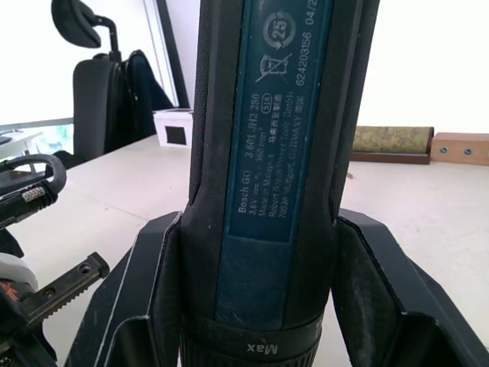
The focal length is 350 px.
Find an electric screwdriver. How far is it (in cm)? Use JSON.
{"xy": [281, 65], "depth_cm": 6.2}
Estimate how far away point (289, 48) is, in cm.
6.2
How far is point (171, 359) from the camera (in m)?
0.07
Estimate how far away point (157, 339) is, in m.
0.06
